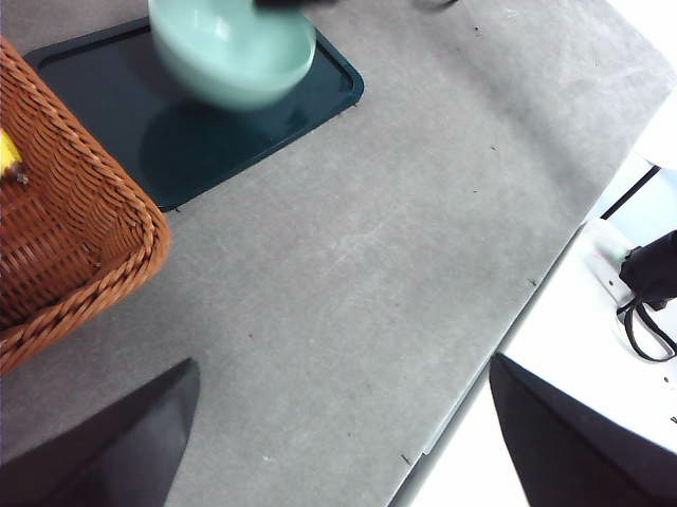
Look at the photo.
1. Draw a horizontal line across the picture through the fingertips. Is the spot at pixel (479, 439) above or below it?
below
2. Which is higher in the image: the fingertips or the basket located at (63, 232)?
the basket located at (63, 232)
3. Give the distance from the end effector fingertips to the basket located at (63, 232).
27 centimeters
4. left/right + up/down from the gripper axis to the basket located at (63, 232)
left: 19 centimeters, then down: 3 centimeters
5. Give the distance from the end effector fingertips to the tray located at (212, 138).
32 centimeters
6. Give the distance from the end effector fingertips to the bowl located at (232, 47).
37 centimeters
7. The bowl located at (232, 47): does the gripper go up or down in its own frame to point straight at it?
up
